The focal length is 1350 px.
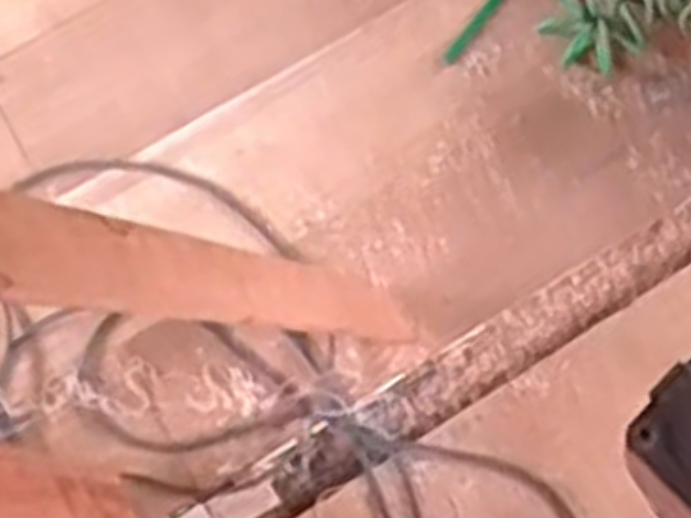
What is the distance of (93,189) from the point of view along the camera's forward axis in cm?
145.1

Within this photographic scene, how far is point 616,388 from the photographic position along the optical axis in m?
1.313

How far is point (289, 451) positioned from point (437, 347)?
176mm

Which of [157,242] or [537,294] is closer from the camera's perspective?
[157,242]

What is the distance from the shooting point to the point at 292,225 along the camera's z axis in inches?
55.25

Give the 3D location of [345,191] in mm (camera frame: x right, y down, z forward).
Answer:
(1, -69, 1394)

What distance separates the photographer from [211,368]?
1.383 meters

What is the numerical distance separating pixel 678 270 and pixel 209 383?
478 mm

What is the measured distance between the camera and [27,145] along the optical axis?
1.458m

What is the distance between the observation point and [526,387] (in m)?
1.331

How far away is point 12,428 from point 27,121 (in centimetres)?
31.3

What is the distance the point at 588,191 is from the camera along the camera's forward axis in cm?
136.0

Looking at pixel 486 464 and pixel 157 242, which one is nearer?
pixel 157 242

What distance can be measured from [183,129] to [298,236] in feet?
0.539

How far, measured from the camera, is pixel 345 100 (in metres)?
1.418

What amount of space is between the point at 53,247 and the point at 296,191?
0.666 m

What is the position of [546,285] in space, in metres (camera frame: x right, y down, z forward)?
(0.203, 0.027, 1.357)

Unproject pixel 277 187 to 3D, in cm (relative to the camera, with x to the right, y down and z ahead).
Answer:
(-6.8, -7.4, 141.3)

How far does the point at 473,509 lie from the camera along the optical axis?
132.2 centimetres

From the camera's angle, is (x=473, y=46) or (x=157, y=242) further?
(x=473, y=46)

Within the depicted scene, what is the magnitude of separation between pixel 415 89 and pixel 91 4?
35.0 cm
